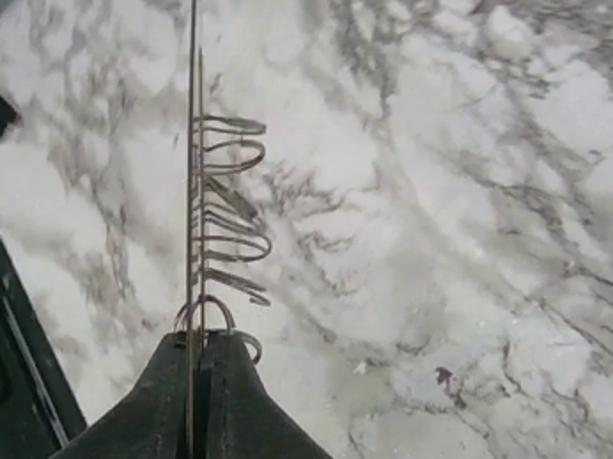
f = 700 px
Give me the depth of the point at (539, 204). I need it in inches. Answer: ~15in
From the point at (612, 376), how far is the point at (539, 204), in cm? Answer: ~10cm
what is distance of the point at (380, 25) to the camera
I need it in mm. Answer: ~465mm
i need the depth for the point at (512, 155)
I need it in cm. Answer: ~40cm
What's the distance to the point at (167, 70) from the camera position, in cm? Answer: ~53cm
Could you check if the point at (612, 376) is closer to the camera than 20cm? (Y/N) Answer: N
